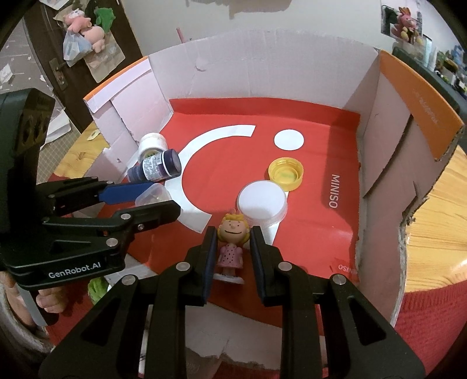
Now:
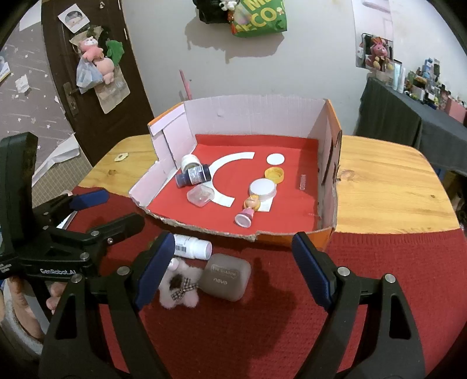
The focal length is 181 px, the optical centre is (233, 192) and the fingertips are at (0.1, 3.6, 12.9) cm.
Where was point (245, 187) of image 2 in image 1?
[233, 192]
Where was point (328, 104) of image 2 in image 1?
[383, 56]
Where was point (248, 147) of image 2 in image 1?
[246, 117]
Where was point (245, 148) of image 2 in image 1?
[240, 118]
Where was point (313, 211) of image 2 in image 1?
[349, 259]
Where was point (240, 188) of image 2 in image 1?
[224, 194]
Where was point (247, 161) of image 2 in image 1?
[243, 141]
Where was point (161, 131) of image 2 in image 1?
[108, 103]
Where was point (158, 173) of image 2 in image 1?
[110, 163]
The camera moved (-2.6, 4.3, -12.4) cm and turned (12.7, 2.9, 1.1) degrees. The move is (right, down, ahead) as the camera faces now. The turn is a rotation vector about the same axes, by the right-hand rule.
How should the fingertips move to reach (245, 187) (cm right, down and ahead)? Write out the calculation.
In image 1: (233, 192)
Lens distortion: small
With the camera's turn undone = (233, 192) rotated by (-12.7, -2.9, -1.1) degrees = (224, 233)
Parallax in y = 233 - 187 = 46 px
Pixels from centre = 233 - 192 = 41 px
Depth = (focal length · move down - pixels from centre · move ahead) / parallax = (181 · 4.3 - 41 · (-12.4)) / 46 = (778.3 - (-508.4)) / 46 = 1286.7 / 46 = 28.0 cm
Right of the camera = (x - centre x) · depth / focal length = (245 - 233) · 28.0 / 181 = 1.9 cm
Down from the camera = (y - centre y) · depth / focal length = (187 - 192) · 28.0 / 181 = -0.8 cm
From the fingertips = (right, down, depth) - fingertips = (1.9, -0.8, 28.0) - (0.1, 3.6, 12.9) = (1.8, -4.4, 15.1) cm
Between the fingers? no
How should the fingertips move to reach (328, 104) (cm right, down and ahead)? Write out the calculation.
In image 1: (383, 56)
Lens distortion: too large to triangulate
Estimated depth ≈ 22.5 cm
Right of the camera ≈ 14.5 cm
Down from the camera ≈ -13.5 cm
From the fingertips = (right, down, depth) - fingertips = (14.5, -13.5, 22.5) - (0.1, 3.6, 12.9) = (14.4, -17.1, 9.6) cm
Between the fingers? no
